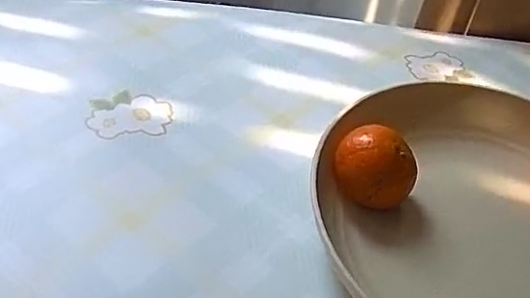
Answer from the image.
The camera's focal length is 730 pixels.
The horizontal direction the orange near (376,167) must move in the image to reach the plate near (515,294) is right.
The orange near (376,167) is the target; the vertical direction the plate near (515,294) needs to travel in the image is up.
